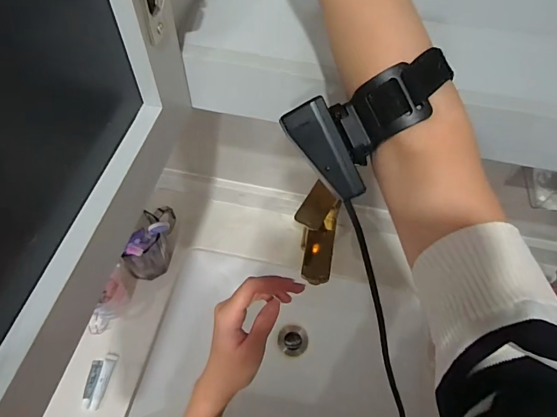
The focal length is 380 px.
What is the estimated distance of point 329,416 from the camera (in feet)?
2.321

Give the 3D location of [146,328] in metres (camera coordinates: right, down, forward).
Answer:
(-0.208, 0.189, 0.605)

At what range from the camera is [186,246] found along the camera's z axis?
67.7cm

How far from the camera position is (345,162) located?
0.249 m

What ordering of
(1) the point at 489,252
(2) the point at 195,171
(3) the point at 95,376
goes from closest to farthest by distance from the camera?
(1) the point at 489,252 < (3) the point at 95,376 < (2) the point at 195,171

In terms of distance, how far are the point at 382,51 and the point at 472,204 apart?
0.099 m

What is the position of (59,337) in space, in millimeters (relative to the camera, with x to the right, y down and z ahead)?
(-134, 79, 235)

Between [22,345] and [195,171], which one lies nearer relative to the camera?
[22,345]

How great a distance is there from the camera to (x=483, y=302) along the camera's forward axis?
0.185m

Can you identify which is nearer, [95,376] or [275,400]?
[95,376]

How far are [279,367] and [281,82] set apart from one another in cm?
58.4

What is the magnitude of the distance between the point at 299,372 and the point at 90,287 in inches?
22.61

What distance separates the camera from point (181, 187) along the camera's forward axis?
2.279ft

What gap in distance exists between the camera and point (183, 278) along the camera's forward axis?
0.671m

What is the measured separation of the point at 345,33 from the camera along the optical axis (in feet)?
0.765

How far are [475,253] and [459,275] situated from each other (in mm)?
14

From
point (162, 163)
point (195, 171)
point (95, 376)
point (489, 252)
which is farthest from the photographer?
point (195, 171)

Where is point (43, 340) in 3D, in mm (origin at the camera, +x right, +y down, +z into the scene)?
(-135, 76, 221)

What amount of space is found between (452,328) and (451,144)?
0.098 meters

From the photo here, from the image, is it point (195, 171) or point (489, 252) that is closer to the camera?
point (489, 252)

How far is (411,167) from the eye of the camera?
0.219 metres

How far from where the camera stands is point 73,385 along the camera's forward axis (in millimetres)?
539

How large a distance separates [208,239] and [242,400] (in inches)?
12.26
